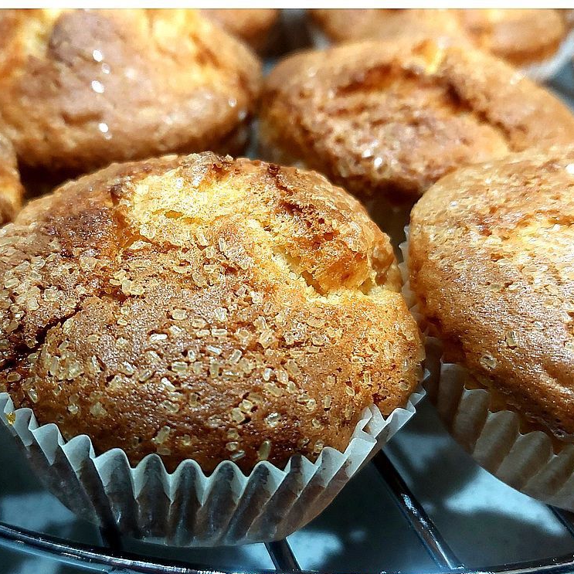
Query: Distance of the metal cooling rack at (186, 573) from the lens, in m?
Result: Around 0.129m.
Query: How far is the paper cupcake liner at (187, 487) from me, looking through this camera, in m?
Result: It's roughly 0.128m from the lens.
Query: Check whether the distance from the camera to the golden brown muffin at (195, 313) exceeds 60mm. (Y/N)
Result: Y.
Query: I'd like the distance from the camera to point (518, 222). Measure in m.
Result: Point (518, 222) sits about 0.141m away.
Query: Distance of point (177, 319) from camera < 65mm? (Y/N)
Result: N.
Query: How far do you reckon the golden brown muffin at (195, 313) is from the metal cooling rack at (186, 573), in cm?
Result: Close to 3.8cm.
